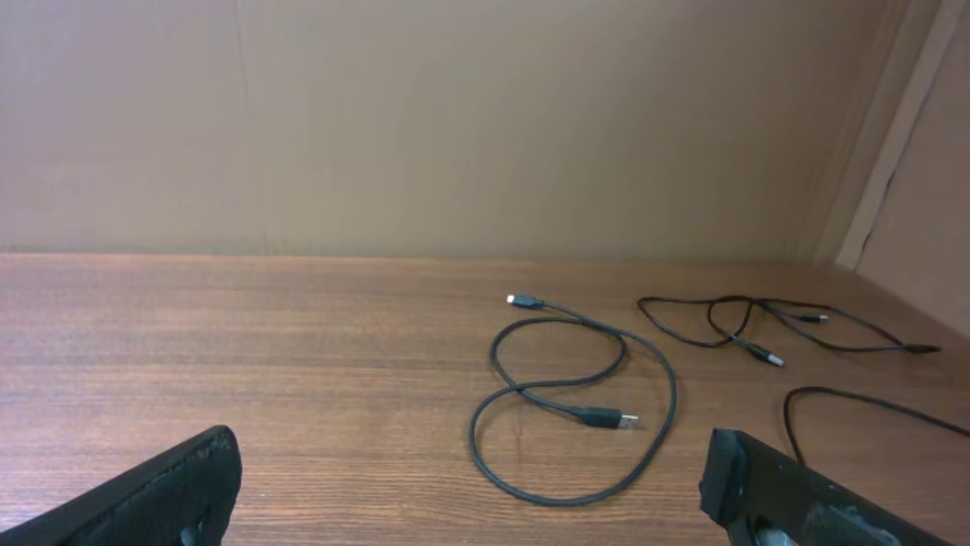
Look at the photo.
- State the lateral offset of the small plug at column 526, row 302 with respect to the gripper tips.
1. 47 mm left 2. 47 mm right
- 2. 47 mm right
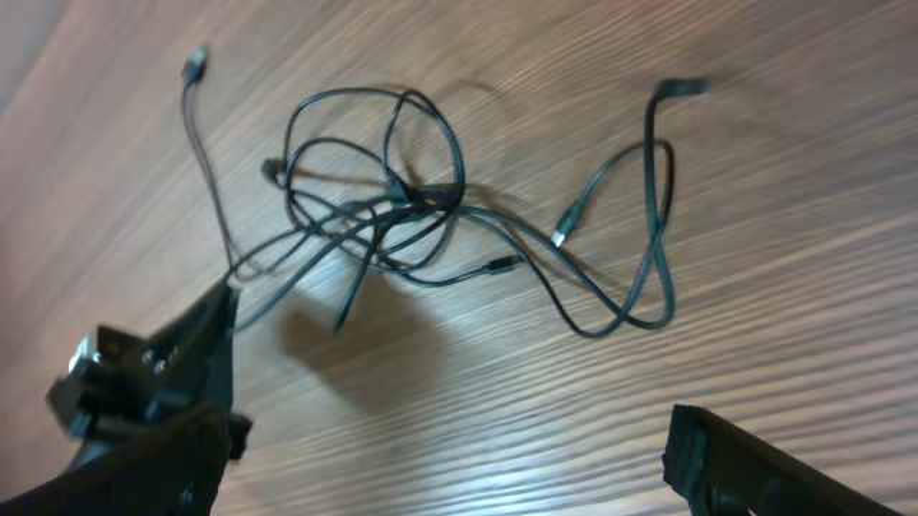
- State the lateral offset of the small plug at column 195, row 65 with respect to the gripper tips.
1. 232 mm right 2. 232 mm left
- 2. 232 mm left
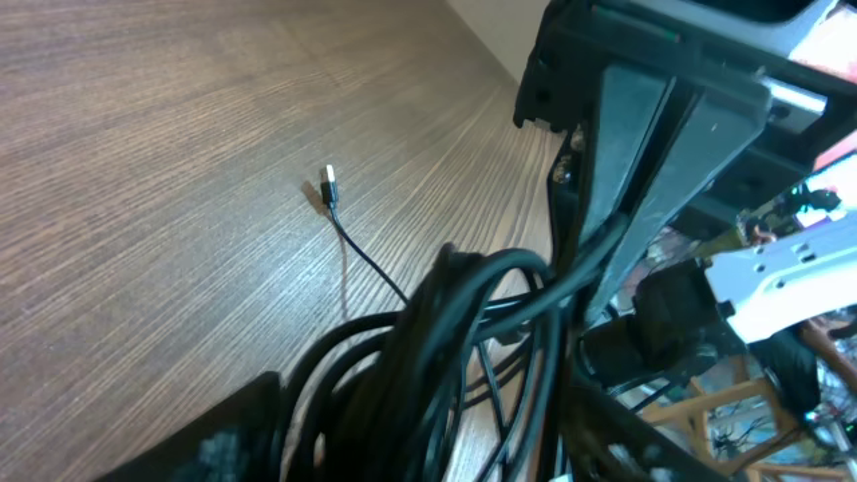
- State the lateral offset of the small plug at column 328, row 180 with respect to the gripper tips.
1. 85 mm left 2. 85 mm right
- 1. 85 mm left
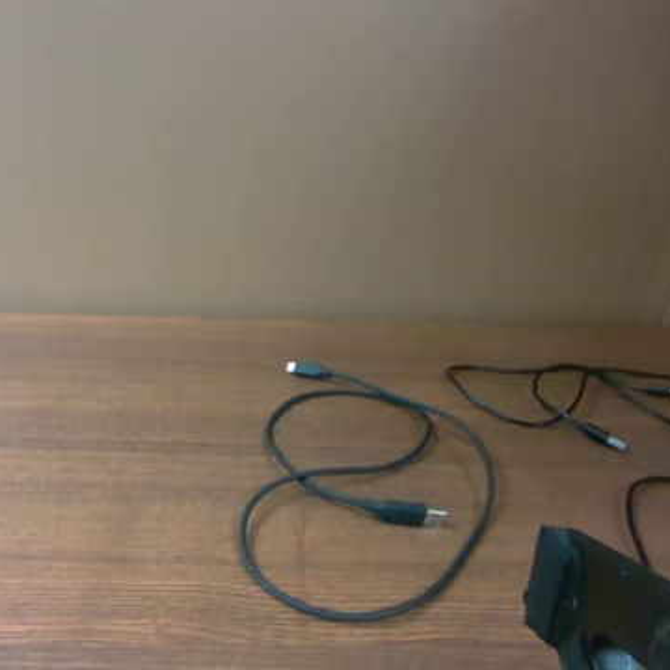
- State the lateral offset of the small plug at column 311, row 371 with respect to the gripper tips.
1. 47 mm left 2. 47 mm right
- 2. 47 mm right
